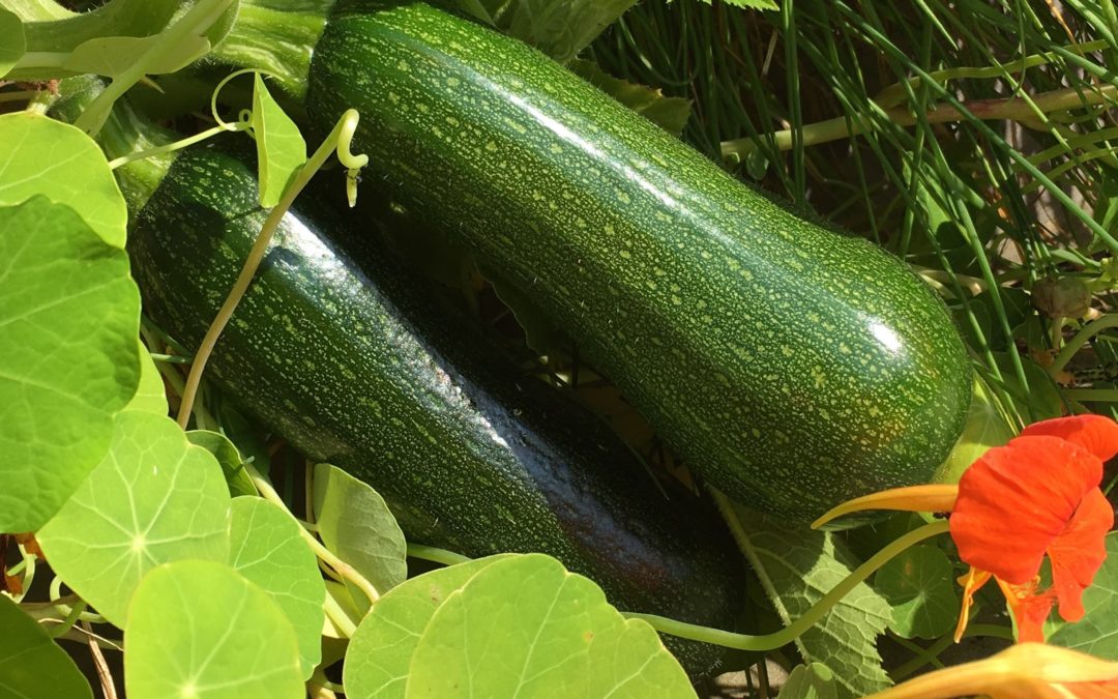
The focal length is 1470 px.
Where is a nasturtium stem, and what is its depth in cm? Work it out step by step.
Location: (808, 616)
Edges: (656, 630), (947, 529)
Apparent span = √((947 − 656)² + (630 − 529)²) = 308 px
Physical span ≈ 11.5 cm
Depth = focal length × physical span / apparent span = 1470 × 11.5 / 308 = 54.9 cm
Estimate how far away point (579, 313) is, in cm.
65.9
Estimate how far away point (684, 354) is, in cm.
64.2
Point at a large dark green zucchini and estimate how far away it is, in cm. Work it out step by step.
Location: (419, 403)
Edges: (142, 210), (732, 617)
Apparent span = √((732 − 142)² + (617 − 210)²) = 717 px
Physical span ≈ 32.1 cm
Depth = focal length × physical span / apparent span = 1470 × 32.1 / 717 = 65.8 cm
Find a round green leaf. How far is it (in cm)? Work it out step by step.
Location: (139, 514)
Edges: (71, 587), (199, 448)
Apparent span = √((199 − 71)² + (587 − 448)²) = 189 px
Physical span ≈ 6.4 cm
Depth = focal length × physical span / apparent span = 1470 × 6.4 / 189 = 49.8 cm
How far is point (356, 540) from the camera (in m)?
0.617
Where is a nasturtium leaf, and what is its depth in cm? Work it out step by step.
Location: (539, 641)
Edges: (424, 630), (671, 654)
Apparent span = √((671 − 424)² + (654 − 630)²) = 248 px
Physical span ≈ 8.1 cm
Depth = focal length × physical span / apparent span = 1470 × 8.1 / 248 = 48.0 cm
